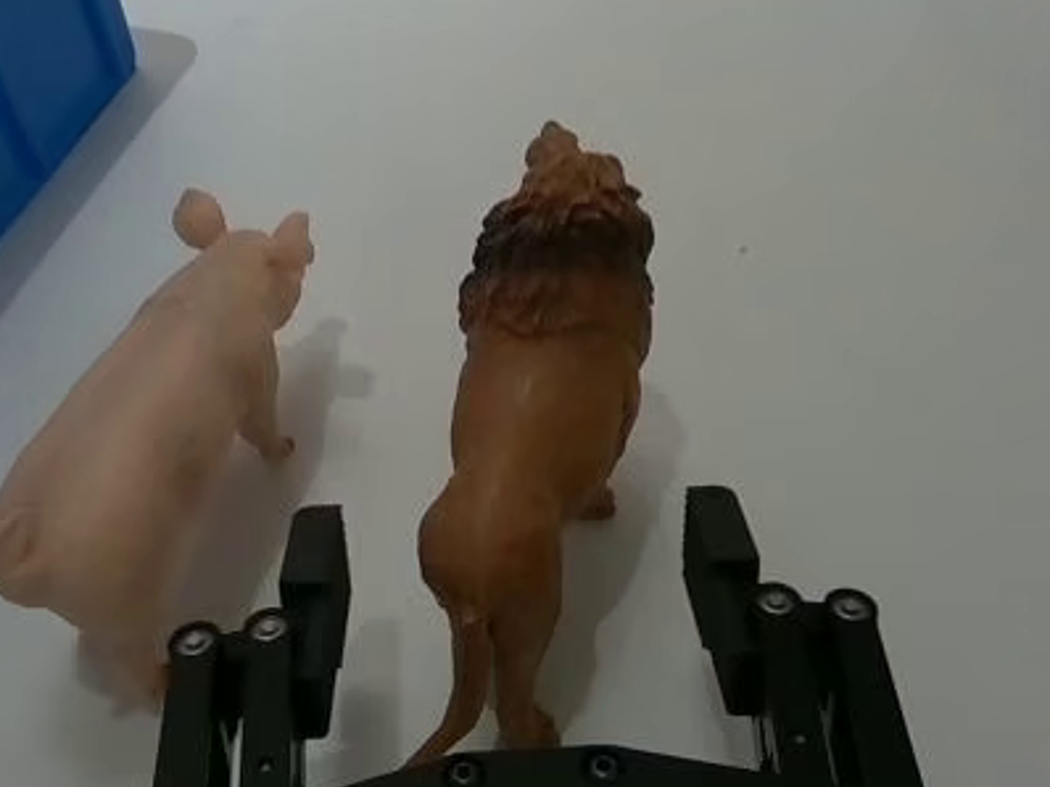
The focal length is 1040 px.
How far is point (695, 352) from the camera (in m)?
0.238
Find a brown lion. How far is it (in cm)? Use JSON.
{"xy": [557, 294], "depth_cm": 16.7}
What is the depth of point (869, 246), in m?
0.258
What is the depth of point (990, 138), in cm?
28.5
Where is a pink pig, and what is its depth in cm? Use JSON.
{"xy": [96, 518], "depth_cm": 16.1}
